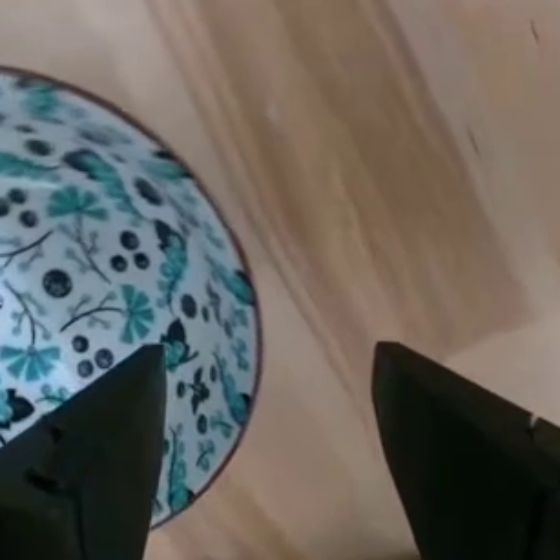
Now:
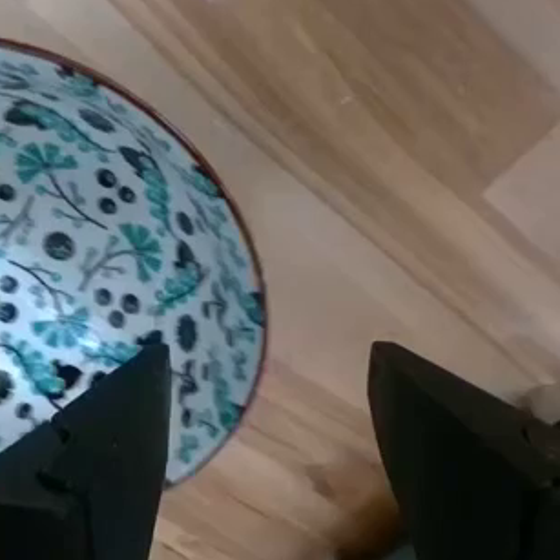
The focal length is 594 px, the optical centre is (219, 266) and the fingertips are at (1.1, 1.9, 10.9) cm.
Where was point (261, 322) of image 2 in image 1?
[241, 422]
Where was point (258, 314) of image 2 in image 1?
[241, 414]
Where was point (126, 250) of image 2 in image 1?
[119, 309]
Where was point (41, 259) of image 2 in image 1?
[34, 290]
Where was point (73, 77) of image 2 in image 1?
[166, 161]
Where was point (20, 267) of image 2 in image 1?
[12, 290]
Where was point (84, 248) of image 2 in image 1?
[80, 294]
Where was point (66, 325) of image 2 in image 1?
[33, 358]
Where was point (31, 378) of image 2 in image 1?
out of view
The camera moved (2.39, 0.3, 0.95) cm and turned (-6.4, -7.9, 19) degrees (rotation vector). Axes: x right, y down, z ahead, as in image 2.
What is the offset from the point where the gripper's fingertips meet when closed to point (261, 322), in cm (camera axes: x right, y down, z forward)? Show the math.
In image 1: (241, 422)
Lens distortion: small
Corrected for the turn = (241, 422) rotated by (6.4, 7.9, -19) degrees = (360, 327)
Disparity in x = 360 − 261 = 99 px
Pixels from centre = 360 − 219 = 141 px
Depth = (focal length × move right − pixels from centre × move ahead) / disparity = (594 × 2.39 − 141 × 0.95) / 99 = (1419.66 − 133.95) / 99 = 1285.71 / 99 = 13.0 cm
Right of the camera = (x − centre x) × depth / focal length = (261 − 219) × 13.0 / 594 = 0.9 cm
Down from the camera = (y − centre y) × depth / focal length = (322 − 266) × 13.0 / 594 = 1.2 cm
Offset = (right, down, depth) − fingertips = (0.9, 1.2, 13.0) − (1.1, 1.9, 10.9) = (-0.2, -0.7, 2.1) cm
Would the fingertips close on that exact spot? no
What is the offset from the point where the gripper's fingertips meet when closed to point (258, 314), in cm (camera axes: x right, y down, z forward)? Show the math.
In image 1: (241, 414)
Lens distortion: small
Corrected for the turn = (241, 414) rotated by (6.4, 7.9, -19) degrees = (358, 320)
Disparity in x = 358 − 258 = 100 px
Pixels from centre = 358 − 219 = 139 px
Depth = (focal length × move right − pixels from centre × move ahead) / disparity = (594 × 2.39 − 139 × 0.95) / 100 = (1419.66 − 132.05) / 100 = 1287.61 / 100 = 12.9 cm
Right of the camera = (x − centre x) × depth / focal length = (258 − 219) × 12.9 / 594 = 0.8 cm
Down from the camera = (y − centre y) × depth / focal length = (314 − 266) × 12.9 / 594 = 1.0 cm
Offset = (right, down, depth) − fingertips = (0.8, 1.0, 12.9) − (1.1, 1.9, 10.9) = (-0.3, -0.9, 2.0) cm
Would the fingertips close on that exact spot? no
